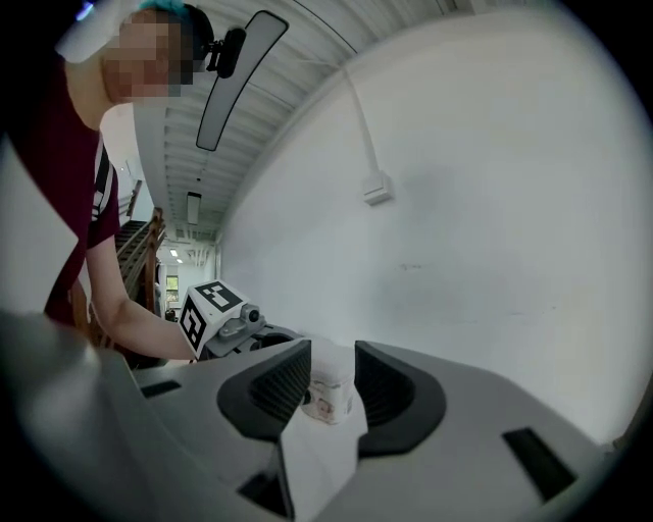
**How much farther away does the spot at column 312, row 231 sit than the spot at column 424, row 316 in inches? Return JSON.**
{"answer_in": 13.3}

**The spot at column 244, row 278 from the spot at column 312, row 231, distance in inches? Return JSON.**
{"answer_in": 42.9}

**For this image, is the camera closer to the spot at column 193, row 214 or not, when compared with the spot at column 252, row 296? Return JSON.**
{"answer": false}

